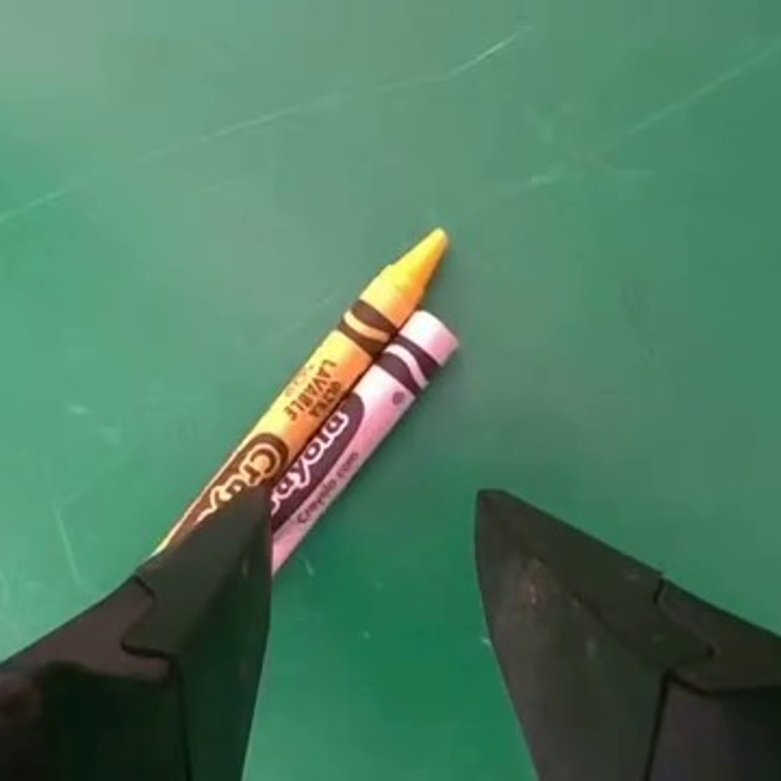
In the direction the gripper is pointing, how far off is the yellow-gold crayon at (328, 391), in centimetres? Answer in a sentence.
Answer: Looking down the gripper's axis, the fingertips are behind the yellow-gold crayon at (328, 391) by 1.0 centimetres.
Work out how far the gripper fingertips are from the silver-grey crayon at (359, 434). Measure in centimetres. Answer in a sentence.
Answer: Measured from the fingertips, the silver-grey crayon at (359, 434) is 1.4 centimetres away.
